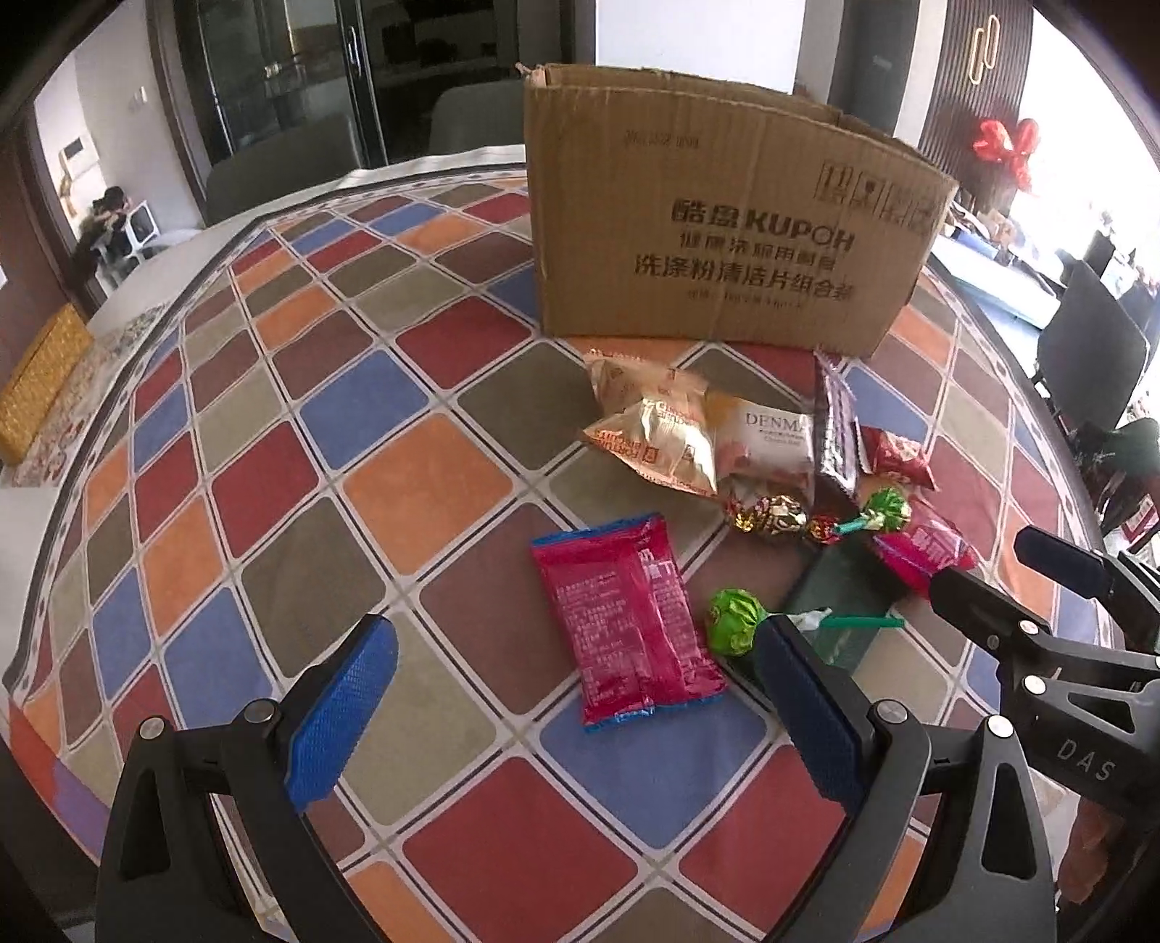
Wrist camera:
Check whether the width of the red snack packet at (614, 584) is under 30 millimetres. nope
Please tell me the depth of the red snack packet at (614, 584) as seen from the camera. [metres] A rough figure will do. 0.16 metres
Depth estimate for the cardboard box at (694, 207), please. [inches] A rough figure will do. 7 inches
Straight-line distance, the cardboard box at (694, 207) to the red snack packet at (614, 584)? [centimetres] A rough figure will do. 17 centimetres
